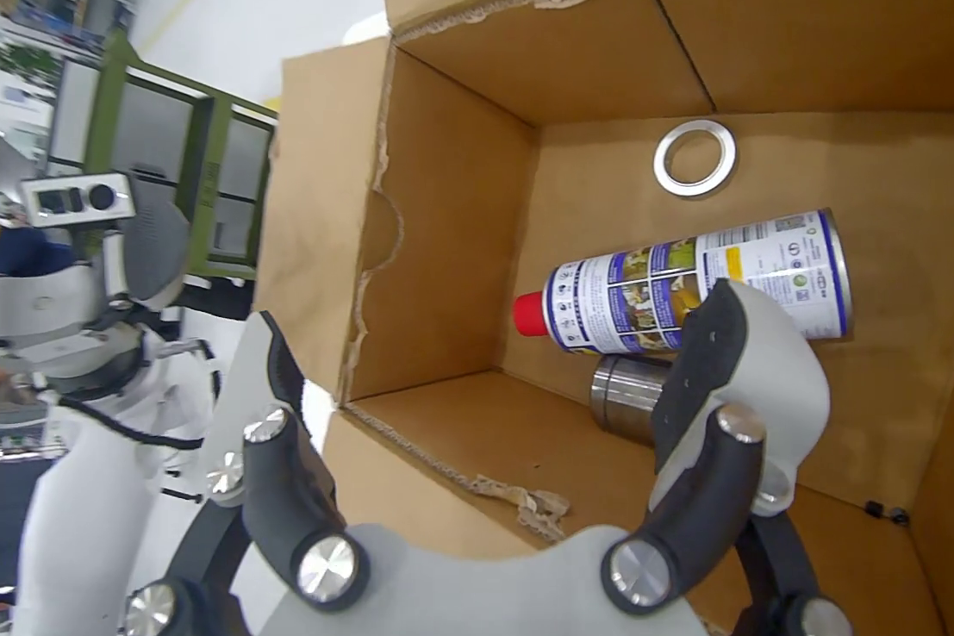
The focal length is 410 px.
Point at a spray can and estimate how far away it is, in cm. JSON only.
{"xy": [698, 282], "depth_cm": 21.5}
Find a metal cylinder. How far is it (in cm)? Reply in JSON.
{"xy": [630, 392], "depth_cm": 25.3}
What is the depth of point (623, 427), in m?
0.26
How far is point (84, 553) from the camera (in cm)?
27.0
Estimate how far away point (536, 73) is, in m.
0.25
